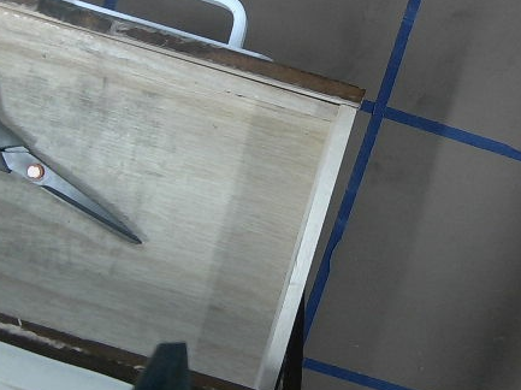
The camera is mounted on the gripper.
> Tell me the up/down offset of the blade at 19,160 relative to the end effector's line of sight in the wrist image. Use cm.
3.0 up
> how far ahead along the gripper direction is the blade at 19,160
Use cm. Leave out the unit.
20.7
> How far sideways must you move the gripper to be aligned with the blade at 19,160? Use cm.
20.4 to the left
